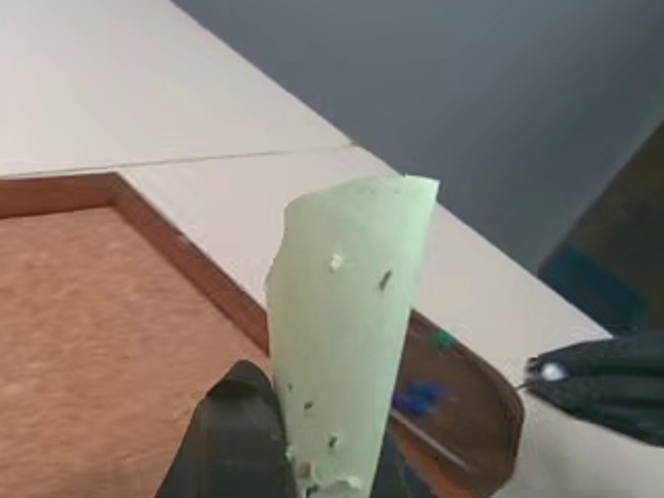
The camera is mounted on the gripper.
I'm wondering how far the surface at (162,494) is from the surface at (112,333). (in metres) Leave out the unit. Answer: 0.168
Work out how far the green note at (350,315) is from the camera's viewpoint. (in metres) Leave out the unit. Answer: 0.074
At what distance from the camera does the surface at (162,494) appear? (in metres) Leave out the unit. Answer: 0.068
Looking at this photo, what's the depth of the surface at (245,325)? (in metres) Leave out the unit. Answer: 0.272
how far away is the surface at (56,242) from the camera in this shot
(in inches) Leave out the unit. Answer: 10.0
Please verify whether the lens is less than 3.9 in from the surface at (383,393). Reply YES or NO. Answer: YES
